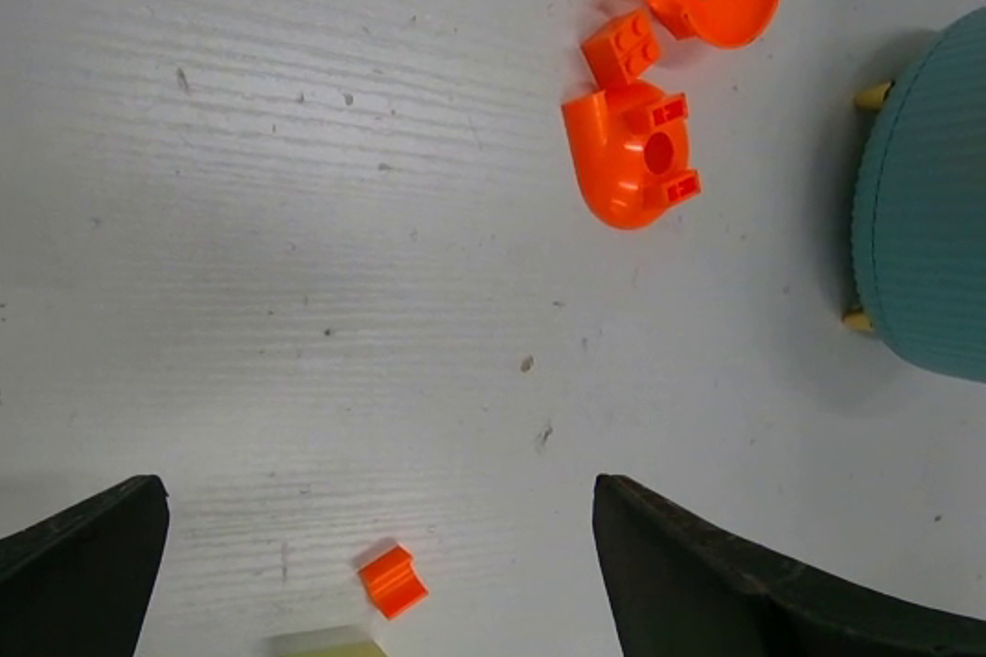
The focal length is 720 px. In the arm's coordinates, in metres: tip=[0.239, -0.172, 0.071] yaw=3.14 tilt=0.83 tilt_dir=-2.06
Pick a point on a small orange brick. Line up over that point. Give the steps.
Small orange brick: at (620, 48)
Going straight down, the gripper lands at: (283, 435)
Offset right in the picture ≈ 0.103 m
Offset up in the picture ≈ 0.111 m
Picture right, in the arm's axes = (cos(yaw), sin(yaw)) = (cos(3.14), sin(3.14)) = (-1.000, 0.002)
Picture up, in the arm's axes = (-sin(yaw), cos(yaw)) = (-0.002, -1.000)
Move = offset right × picture right + offset up × picture up = 0.103 × (-1.000, 0.002) + 0.111 × (-0.002, -1.000) = (-0.103, -0.111) m
New position = tip + move = (0.239, -0.172) + (-0.103, -0.111) = (0.136, -0.283) m
Distance to move = √((-0.103)² + (-0.111)²) = 0.151 m
Lined up before moving (within 0.02 m)? 0.151 ≥ 0.02, so no
